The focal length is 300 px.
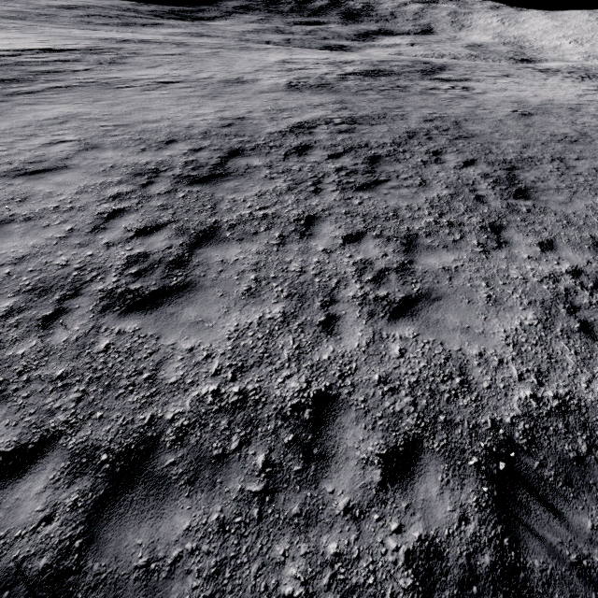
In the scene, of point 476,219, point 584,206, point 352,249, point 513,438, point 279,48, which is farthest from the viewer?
point 279,48

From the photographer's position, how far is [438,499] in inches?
124

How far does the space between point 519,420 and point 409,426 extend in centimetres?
141

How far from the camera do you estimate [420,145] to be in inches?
390

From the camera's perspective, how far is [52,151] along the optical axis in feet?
27.1

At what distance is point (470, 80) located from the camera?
2006 cm

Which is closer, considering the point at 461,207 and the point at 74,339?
the point at 74,339

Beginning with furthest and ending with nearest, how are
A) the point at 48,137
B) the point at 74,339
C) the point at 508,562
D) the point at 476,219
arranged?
the point at 48,137, the point at 476,219, the point at 74,339, the point at 508,562

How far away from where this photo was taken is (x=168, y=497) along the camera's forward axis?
3.05 m

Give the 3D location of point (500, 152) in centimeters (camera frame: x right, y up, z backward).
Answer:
(659, 479, -979)

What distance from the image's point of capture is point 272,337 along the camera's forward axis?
435 cm

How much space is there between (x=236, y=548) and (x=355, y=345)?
2.67 m

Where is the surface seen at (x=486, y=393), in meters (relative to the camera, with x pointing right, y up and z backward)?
(2.45, -1.24, -3.90)

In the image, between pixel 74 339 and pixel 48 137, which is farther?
pixel 48 137

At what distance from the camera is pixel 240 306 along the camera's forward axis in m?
4.72

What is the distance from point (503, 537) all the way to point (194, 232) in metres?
6.32

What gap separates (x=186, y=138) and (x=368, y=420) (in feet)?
31.8

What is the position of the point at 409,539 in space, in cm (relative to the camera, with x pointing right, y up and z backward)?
(109, -237, -294)

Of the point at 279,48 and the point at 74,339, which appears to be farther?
the point at 279,48

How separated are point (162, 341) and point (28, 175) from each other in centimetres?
666

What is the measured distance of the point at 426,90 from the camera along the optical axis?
1666 centimetres

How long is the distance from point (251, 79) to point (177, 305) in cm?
1721

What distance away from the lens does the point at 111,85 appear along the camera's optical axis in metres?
14.0
